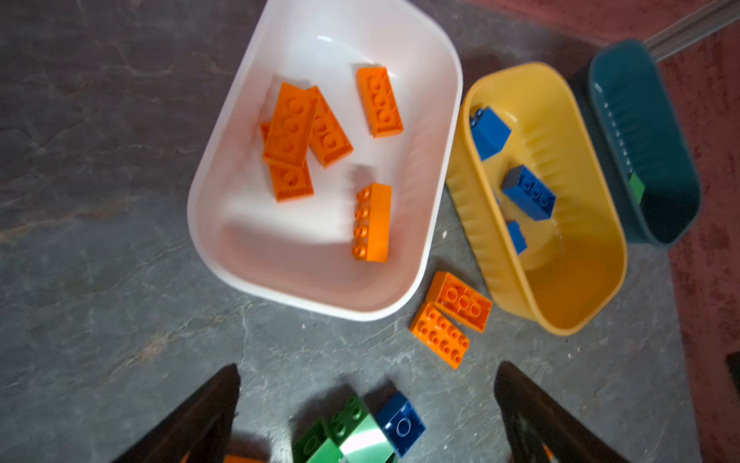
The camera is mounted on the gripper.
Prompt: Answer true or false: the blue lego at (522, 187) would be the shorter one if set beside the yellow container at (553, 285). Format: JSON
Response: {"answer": "true"}

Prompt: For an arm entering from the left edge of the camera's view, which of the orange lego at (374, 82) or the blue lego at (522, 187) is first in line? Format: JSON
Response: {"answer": "the orange lego"}

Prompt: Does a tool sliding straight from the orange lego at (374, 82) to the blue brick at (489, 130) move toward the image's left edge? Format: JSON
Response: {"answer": "no"}

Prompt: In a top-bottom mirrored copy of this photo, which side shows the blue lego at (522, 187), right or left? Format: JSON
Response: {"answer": "right"}

